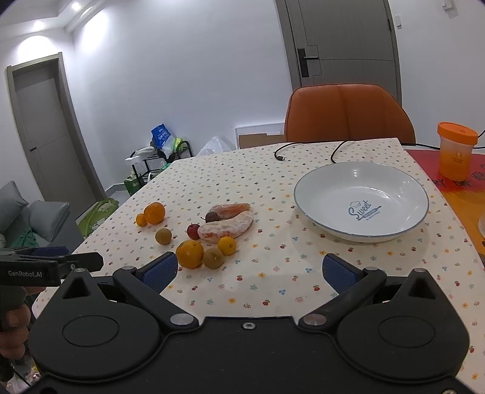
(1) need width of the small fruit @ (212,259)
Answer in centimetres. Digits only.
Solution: 2.6
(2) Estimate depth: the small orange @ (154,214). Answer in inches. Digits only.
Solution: 15.2
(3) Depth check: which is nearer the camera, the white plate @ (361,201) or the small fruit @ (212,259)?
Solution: small fruit
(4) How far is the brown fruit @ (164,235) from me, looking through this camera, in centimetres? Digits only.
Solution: 33.6
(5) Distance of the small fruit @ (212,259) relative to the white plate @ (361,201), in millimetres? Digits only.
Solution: 243
